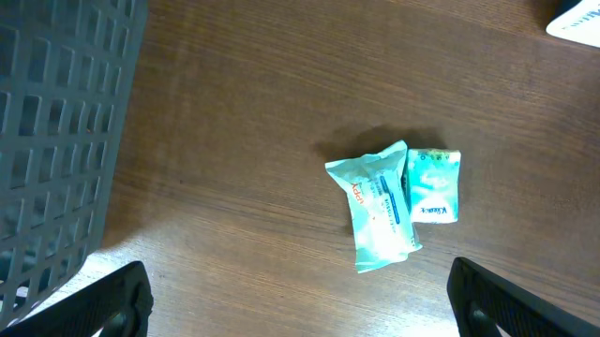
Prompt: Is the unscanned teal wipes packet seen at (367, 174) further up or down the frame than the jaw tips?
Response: up

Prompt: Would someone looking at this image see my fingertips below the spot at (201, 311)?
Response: no

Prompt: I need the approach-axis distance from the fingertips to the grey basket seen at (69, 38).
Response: roughly 169 mm

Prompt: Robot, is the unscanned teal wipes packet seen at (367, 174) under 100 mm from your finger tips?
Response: no

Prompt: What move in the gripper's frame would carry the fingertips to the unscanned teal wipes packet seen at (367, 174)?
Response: right by 68 mm, then down by 69 mm, then forward by 206 mm

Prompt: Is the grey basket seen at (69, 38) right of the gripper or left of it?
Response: left

